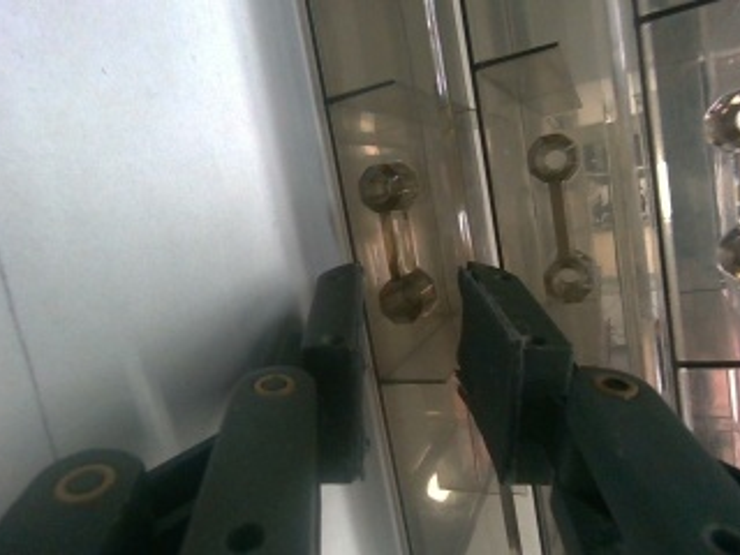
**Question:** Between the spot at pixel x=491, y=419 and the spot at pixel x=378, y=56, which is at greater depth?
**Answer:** spot at pixel x=378, y=56

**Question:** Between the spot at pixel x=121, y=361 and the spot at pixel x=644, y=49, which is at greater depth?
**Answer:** spot at pixel x=644, y=49

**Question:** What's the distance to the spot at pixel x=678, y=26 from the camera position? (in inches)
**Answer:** 3.7

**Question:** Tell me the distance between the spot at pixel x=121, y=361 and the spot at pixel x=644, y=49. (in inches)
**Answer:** 4.3

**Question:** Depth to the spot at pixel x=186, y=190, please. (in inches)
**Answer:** 3.3

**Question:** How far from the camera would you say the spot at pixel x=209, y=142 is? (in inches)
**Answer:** 3.5

